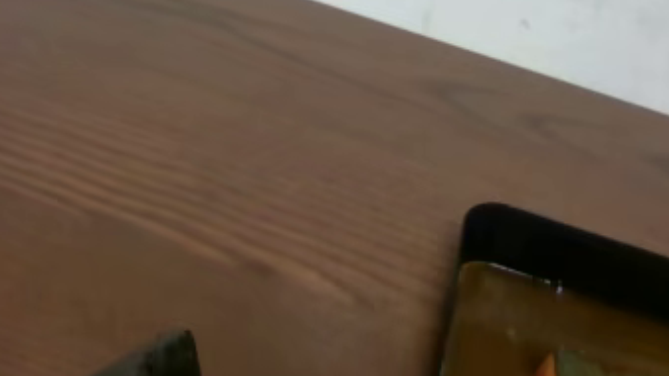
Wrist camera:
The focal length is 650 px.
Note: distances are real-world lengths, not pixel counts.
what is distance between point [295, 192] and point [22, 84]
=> 18.2 centimetres
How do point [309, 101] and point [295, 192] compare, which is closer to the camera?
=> point [295, 192]
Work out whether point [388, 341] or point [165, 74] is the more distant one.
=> point [165, 74]
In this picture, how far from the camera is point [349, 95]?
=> 48.9 centimetres
